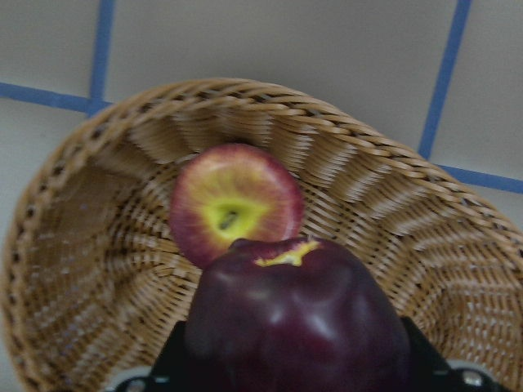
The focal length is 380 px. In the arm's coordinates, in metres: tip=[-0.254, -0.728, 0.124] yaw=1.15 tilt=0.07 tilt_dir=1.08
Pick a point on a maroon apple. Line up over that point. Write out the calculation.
Maroon apple: pixel (299, 327)
Where the gripper would land: (291, 332)
Gap right in the picture ~ 0.000 m
Gap up in the picture ~ 0.015 m
Picture right, in the arm's axes = (cos(yaw), sin(yaw)) = (cos(1.15), sin(1.15)) = (0.408, 0.913)
Picture up, in the arm's axes = (-sin(yaw), cos(yaw)) = (-0.913, 0.408)
Move = gap right * picture right + gap up * picture up = 0.000 * (0.408, 0.913) + 0.015 * (-0.913, 0.408) = (-0.014, 0.006) m
Goal = tip + move = (-0.254, -0.728) + (-0.014, 0.006) = (-0.268, -0.722) m
Distance to move = sqrt((-0.014)**2 + 0.006**2) = 0.015 m
Already lined up (within 0.02 m)? 0.015 < 0.02, so yes
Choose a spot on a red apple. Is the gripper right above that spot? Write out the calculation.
Red apple: pixel (234, 204)
Where the gripper would land: (291, 332)
Gap right in the picture ~ -0.022 m
Gap up in the picture ~ 0.049 m
Picture right, in the arm's axes = (cos(yaw), sin(yaw)) = (cos(1.15), sin(1.15)) = (0.408, 0.913)
Picture up, in the arm's axes = (-sin(yaw), cos(yaw)) = (-0.913, 0.408)
Move = gap right * picture right + gap up * picture up = -0.022 * (0.408, 0.913) + 0.049 * (-0.913, 0.408) = (-0.054, 0.000) m
Goal = tip + move = (-0.254, -0.728) + (-0.054, 0.000) = (-0.308, -0.728) m
Distance to move = sqrt((-0.054)**2 + 0.000**2) = 0.054 m
Lined up (within 0.02 m)? 0.054 >= 0.02, so no
